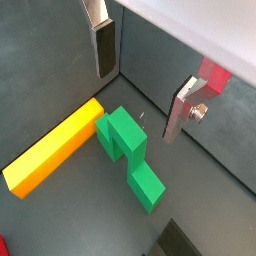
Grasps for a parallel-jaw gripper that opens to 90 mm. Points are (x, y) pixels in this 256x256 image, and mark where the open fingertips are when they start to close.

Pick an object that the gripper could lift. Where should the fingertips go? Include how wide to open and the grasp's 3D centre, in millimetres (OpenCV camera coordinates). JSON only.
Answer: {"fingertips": [[106, 155], [140, 125]], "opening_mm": 73, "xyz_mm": [0, 13, 262]}

